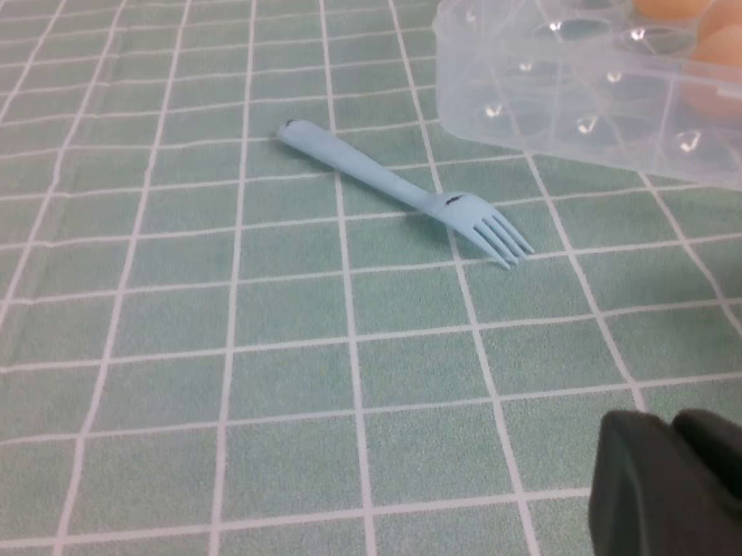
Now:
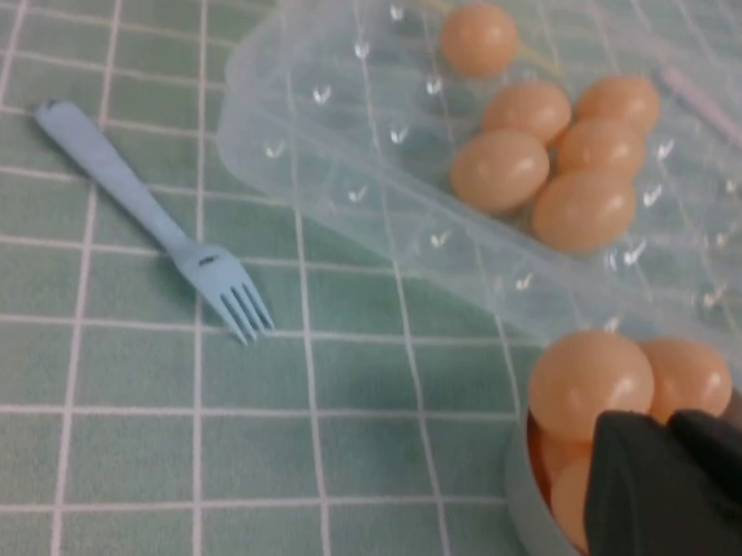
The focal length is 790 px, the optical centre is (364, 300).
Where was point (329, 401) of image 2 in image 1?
[612, 303]
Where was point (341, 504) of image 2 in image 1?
[655, 386]
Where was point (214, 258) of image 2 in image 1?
[459, 197]
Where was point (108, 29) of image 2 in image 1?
[323, 71]
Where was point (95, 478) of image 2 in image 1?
[389, 389]
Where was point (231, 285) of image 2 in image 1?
[481, 217]
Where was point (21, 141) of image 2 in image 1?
[269, 157]
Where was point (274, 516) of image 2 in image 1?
[581, 404]
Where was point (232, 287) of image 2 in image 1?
[483, 218]
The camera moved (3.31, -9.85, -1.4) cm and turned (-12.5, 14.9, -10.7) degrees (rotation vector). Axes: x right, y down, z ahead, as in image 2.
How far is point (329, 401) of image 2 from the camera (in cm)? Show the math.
Match in image 1: (612, 303)
Lens distortion: small
With the camera's turn undone = (612, 303) rotated by (12.5, -14.9, 10.7) degrees = (413, 158)
Disparity in y = 158 - 401 = -243 px
Pixels from centre = 158 - 300 = -142 px
Depth = (focal length * move down - pixels from centre * move ahead) / disparity = (790 * (-9.85) - (-142) * (-1.4)) / (-243) = (-7781.5 - 198.8) / (-243) = -7980.3 / (-243) = 32.8 cm
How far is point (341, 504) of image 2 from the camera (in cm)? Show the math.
Match in image 1: (655, 386)
Lens distortion: small
With the camera's turn undone = (655, 386) rotated by (12.5, -14.9, 10.7) degrees = (433, 244)
Disparity in y = 244 - 504 = -260 px
Pixels from centre = 244 - 300 = -56 px
Depth = (focal length * move down - pixels from centre * move ahead) / disparity = (790 * (-9.85) - (-56) * (-1.4)) / (-260) = (-7781.5 - 78.4) / (-260) = -7859.9 / (-260) = 30.2 cm
